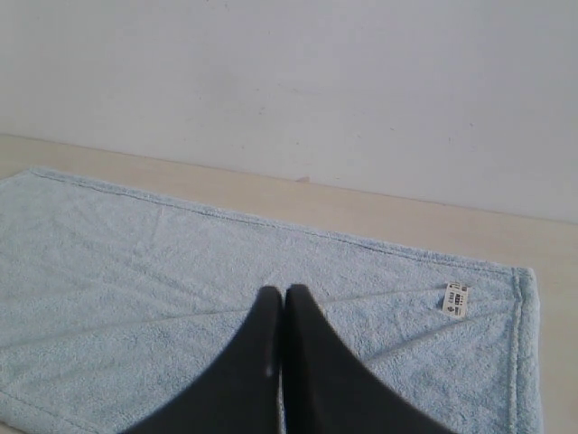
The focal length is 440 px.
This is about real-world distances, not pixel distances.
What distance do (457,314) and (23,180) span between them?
25.29 inches

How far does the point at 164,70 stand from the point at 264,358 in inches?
28.44

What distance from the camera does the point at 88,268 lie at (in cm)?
48.3

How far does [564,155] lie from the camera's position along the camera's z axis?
605 mm

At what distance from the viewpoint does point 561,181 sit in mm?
620

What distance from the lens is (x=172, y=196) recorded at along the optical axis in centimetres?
65.8

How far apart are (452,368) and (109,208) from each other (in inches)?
18.43

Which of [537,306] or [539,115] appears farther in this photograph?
[539,115]

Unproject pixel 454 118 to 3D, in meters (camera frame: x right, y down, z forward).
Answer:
(0.235, -0.109, 0.629)

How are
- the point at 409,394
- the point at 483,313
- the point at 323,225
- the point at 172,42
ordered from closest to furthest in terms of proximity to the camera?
the point at 409,394
the point at 483,313
the point at 323,225
the point at 172,42

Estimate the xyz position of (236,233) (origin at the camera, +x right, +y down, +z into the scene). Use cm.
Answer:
(-6.4, 4.6, 55.5)

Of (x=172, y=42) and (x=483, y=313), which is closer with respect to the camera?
(x=483, y=313)

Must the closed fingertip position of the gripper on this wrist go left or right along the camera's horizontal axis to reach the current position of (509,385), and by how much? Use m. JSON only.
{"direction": "right", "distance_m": 0.174}

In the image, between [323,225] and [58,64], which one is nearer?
[323,225]

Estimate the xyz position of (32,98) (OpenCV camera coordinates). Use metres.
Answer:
(-0.483, -0.186, 0.849)

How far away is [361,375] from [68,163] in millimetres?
813

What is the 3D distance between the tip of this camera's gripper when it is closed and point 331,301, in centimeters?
32.5

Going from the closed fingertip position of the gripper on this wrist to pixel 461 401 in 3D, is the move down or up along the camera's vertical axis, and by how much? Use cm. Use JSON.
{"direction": "down", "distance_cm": 12.1}

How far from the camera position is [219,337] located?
387 mm

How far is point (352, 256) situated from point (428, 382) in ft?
0.593

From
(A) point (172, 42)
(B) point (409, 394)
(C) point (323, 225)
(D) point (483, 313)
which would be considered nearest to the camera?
(B) point (409, 394)

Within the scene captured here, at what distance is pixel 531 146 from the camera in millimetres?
612

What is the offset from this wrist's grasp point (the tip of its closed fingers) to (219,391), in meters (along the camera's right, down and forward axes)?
(-0.010, -0.002, -0.051)

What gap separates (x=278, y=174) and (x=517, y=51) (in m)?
0.387

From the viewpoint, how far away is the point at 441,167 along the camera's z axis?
2.183 feet

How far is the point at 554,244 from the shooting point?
56.0cm

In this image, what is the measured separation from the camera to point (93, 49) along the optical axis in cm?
75.8
